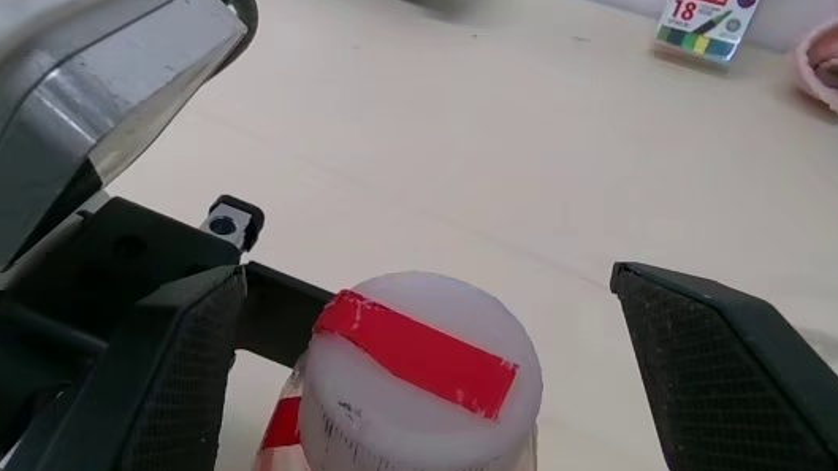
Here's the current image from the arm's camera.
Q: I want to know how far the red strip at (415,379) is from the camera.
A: Approximately 97 millimeters.
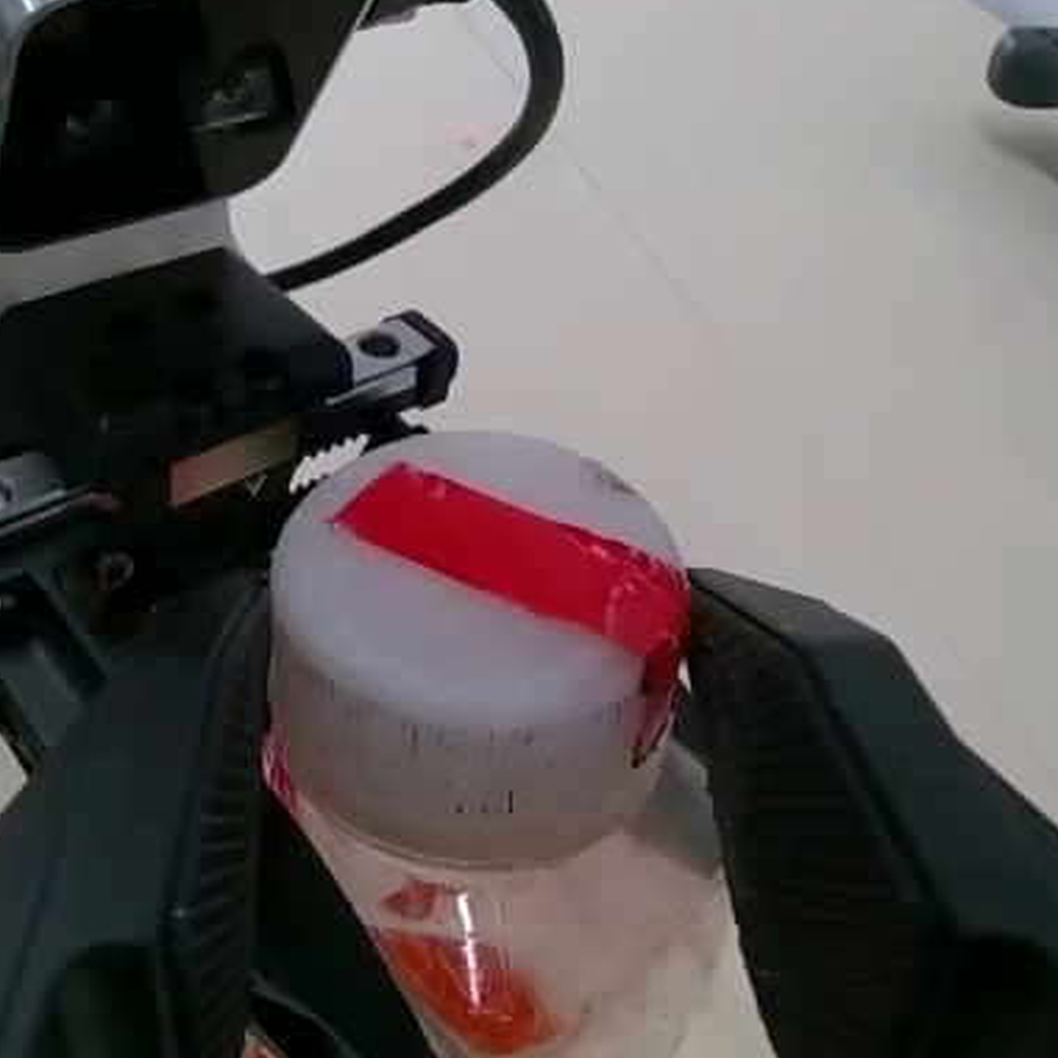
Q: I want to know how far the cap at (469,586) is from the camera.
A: Approximately 97 millimeters.
